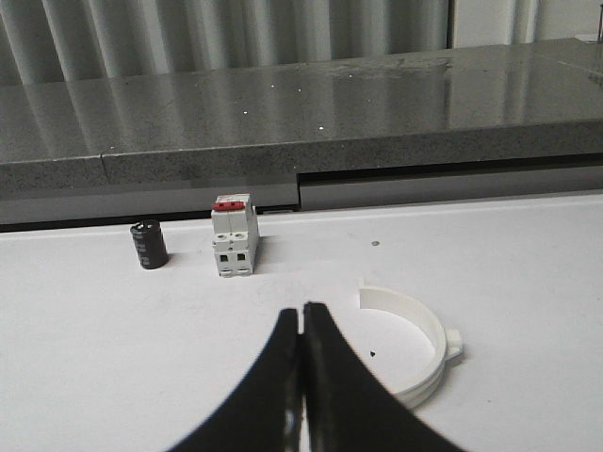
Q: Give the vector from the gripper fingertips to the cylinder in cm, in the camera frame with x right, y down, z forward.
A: -16.1, -1.0, 37.1
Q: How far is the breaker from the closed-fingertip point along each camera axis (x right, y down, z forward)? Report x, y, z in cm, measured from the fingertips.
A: -6.8, -3.6, 34.5
